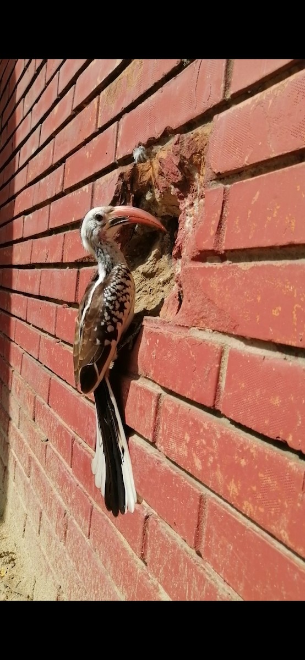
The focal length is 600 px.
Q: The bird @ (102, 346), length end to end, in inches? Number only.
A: 14.6
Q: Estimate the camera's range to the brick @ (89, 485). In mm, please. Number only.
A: 847
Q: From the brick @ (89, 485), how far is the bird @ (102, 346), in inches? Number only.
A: 9.3
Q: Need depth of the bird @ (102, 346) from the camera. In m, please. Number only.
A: 0.724
